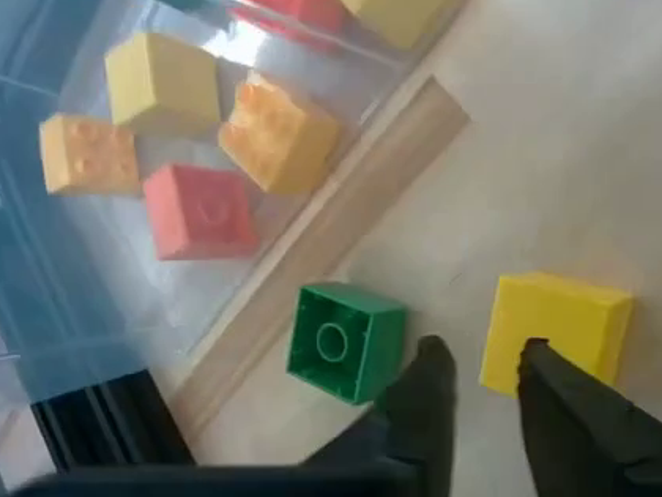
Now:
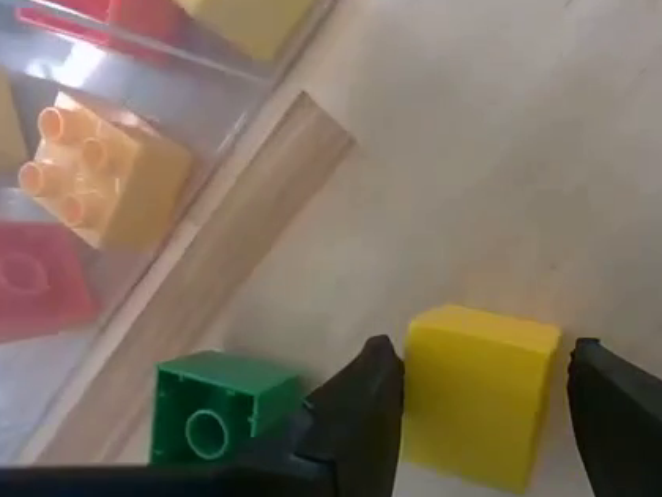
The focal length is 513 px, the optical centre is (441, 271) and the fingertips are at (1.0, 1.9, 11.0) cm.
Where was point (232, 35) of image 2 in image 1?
[381, 29]
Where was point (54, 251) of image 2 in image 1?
[235, 193]
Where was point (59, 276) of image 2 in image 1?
[236, 213]
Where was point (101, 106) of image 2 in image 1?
[280, 83]
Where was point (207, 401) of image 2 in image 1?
[334, 317]
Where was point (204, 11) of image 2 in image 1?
[362, 10]
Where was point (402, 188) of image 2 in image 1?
[505, 159]
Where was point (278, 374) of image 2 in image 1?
[390, 303]
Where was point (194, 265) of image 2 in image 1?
[334, 212]
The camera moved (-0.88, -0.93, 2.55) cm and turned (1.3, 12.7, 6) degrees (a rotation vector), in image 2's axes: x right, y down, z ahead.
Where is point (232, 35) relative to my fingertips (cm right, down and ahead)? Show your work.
In image 1: (381, 29)
Lens distortion: small
With the camera's turn undone = (381, 29) rotated by (-1.3, -12.7, -6) degrees = (236, 44)
Disparity in y = 44 − 35 = 9 px, too small to triangulate
Depth by eye ≈ 12.4 cm
Right of the camera = (x − centre x) × depth / focal length = (232 − 441) × 12.4 / 513 = -5.1 cm
Down from the camera = (y − centre y) × depth / focal length = (35 − 271) × 12.4 / 513 = -5.7 cm
From the fingertips = (right, down, depth) − fingertips = (-5.1, -5.7, 12.4) − (1.0, 1.9, 11.0) = (-6.1, -7.6, 1.4) cm
Between the fingers? no
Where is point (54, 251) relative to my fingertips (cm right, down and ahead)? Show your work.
In image 1: (235, 193)
Lens distortion: small, but the shift is too small to rely on once the turn is undone
Depth by eye ≈ 15.6 cm
Right of the camera = (x − centre x) × depth / focal length = (54 − 441) × 15.6 / 513 = -11.8 cm
Down from the camera = (y − centre y) × depth / focal length = (251 − 271) × 15.6 / 513 = -0.6 cm
From the fingertips = (right, down, depth) − fingertips = (-11.8, -0.6, 15.6) − (1.0, 1.9, 11.0) = (-12.8, -2.5, 4.6) cm
Between the fingers? no
